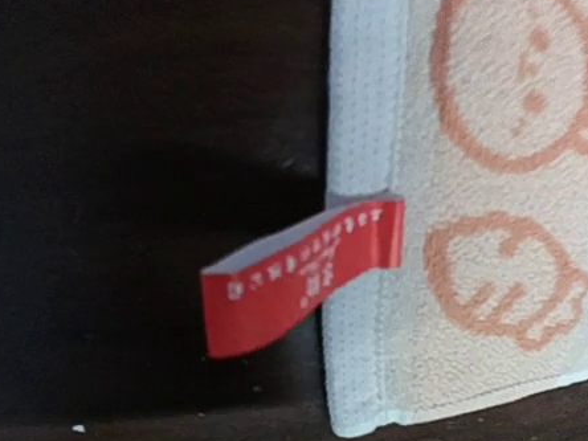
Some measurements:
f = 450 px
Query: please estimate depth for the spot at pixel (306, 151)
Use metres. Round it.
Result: around 0.09 m
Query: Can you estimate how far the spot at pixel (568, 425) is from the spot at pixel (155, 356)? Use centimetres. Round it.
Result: around 16 cm
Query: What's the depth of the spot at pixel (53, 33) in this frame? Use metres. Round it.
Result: around 0.07 m
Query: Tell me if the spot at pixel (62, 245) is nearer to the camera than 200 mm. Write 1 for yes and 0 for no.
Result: 1
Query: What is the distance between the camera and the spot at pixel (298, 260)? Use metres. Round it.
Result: around 0.07 m
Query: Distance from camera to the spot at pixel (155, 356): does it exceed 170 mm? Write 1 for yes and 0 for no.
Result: 0
